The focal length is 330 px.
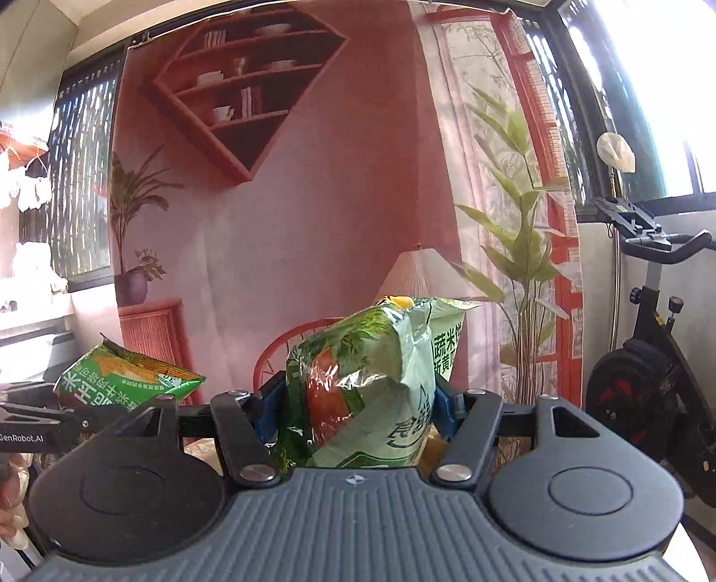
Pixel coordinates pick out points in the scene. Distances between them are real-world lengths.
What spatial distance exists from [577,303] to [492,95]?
23.44 inches

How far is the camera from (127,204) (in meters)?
0.636

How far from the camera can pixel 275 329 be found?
0.696 m

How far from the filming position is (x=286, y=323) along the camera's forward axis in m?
0.697

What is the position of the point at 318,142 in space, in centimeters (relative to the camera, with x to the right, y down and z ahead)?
(-8.2, -33.6, 66.7)

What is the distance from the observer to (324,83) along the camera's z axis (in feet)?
2.146

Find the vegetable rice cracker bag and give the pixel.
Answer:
(372, 380)

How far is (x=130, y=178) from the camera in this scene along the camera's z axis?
2.071 ft

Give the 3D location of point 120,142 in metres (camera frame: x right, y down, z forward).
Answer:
(-0.599, -0.393, 0.621)

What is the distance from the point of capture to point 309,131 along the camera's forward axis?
663 millimetres

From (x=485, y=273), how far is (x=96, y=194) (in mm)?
1654

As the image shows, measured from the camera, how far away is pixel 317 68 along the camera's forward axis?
64.9cm

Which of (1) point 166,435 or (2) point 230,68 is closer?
(1) point 166,435

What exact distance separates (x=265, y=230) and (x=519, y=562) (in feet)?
2.300

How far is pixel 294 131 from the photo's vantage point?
25.98 inches

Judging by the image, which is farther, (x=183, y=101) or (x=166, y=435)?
(x=183, y=101)

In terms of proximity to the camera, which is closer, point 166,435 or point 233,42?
point 166,435

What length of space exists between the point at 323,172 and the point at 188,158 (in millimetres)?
316
